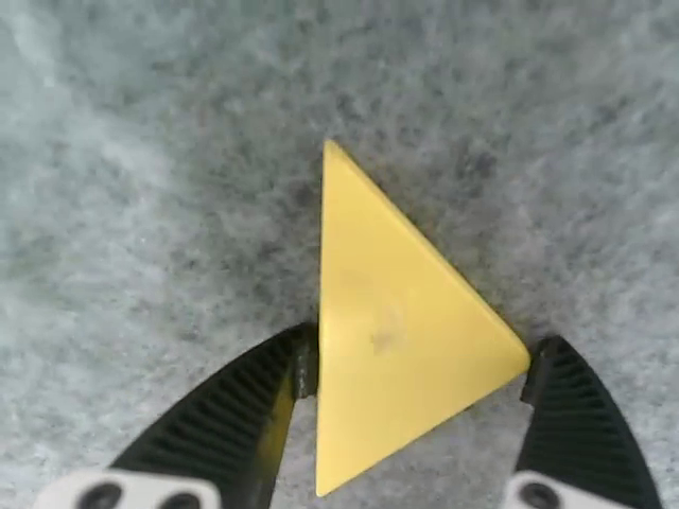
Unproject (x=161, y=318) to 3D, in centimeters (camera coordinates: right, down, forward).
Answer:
(-4.5, 1.5, 11.5)

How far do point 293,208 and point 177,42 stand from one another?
0.04m

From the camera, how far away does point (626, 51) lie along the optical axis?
0.08m

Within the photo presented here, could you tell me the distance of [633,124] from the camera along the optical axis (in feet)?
0.29

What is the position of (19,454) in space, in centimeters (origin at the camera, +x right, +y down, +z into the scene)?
(-9.9, 6.0, 14.2)

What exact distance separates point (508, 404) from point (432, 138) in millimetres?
75

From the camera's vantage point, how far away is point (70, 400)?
0.427 ft

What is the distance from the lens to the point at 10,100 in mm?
90

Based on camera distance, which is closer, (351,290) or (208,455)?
(208,455)

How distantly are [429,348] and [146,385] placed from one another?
0.244 feet

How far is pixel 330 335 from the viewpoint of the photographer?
0.357ft

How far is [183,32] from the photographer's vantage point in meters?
0.08

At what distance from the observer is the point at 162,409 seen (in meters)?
0.13

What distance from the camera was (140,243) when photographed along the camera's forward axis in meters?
0.10

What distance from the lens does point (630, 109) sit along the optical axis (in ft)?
0.29

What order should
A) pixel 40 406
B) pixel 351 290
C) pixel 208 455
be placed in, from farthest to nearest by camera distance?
pixel 40 406
pixel 351 290
pixel 208 455

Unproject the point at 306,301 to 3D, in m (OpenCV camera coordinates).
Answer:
(-0.010, 0.011, 0.111)

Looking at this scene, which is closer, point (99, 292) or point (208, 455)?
point (208, 455)

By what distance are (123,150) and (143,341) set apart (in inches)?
1.94

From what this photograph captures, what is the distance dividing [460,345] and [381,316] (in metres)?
0.02

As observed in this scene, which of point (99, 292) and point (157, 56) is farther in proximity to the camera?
point (99, 292)

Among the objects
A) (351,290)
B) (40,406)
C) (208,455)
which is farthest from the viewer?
(40,406)
